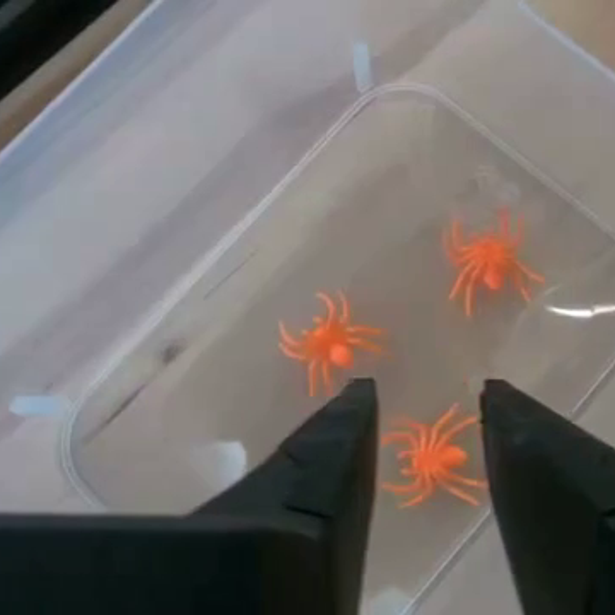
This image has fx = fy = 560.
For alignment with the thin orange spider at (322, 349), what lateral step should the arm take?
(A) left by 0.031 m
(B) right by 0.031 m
(A)
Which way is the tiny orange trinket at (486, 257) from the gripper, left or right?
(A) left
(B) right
(B)
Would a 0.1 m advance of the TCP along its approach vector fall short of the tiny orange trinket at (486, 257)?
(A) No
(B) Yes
(A)
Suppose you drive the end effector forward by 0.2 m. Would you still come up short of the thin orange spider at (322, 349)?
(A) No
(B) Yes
(A)
